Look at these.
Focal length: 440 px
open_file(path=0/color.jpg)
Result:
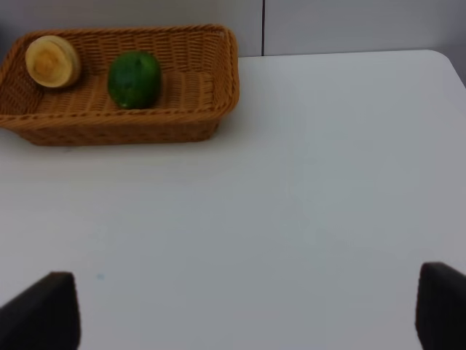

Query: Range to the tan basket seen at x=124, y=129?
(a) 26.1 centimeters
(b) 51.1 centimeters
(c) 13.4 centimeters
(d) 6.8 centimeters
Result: b
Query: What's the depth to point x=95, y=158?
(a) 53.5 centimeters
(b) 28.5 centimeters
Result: a
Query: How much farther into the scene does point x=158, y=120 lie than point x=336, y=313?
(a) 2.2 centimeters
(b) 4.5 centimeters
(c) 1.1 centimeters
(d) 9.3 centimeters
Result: d
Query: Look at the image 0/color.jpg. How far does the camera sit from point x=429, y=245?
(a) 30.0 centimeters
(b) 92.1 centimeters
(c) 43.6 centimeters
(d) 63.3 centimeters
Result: c
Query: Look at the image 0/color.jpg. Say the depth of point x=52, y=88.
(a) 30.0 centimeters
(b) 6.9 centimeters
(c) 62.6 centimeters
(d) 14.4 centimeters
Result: c
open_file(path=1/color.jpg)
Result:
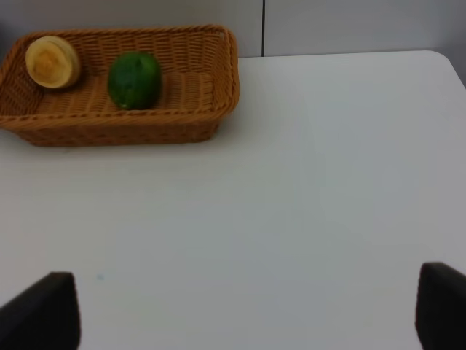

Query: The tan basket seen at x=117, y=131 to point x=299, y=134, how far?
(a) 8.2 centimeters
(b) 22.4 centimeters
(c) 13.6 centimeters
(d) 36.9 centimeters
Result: b
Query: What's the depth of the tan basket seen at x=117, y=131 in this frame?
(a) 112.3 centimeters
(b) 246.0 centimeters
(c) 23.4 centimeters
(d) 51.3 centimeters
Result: d
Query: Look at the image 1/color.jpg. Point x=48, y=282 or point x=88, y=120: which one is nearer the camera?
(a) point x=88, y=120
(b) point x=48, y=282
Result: b
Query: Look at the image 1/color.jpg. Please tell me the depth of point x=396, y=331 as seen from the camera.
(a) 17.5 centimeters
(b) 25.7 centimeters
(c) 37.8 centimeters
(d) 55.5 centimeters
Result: c
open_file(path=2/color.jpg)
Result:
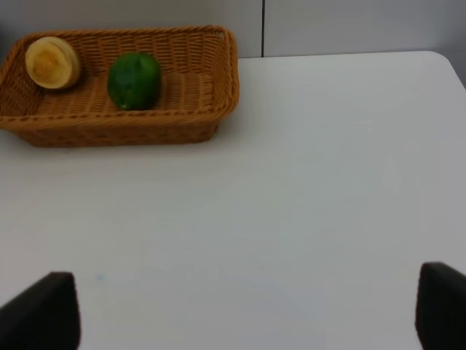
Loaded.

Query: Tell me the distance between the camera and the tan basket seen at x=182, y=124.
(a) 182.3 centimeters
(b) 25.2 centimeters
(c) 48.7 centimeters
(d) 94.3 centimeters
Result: c
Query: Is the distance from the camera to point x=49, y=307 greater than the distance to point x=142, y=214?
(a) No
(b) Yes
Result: a
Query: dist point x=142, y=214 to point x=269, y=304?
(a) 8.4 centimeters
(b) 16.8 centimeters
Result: b
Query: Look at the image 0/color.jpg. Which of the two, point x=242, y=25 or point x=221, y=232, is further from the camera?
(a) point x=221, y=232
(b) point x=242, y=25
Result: b
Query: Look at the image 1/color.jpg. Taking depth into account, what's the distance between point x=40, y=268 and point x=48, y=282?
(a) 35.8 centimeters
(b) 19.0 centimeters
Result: a
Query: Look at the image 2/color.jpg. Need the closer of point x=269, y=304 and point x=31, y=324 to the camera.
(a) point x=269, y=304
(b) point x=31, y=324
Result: b
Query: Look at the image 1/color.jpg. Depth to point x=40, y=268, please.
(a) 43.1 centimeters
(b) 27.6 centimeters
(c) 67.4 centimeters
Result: a
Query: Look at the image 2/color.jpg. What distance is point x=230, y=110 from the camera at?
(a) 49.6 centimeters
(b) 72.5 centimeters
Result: a
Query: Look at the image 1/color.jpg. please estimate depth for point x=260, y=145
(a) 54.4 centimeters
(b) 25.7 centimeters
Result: a
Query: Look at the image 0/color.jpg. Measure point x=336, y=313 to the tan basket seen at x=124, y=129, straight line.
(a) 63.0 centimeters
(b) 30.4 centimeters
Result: b
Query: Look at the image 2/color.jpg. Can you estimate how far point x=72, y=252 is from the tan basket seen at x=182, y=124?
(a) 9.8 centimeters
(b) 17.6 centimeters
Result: b
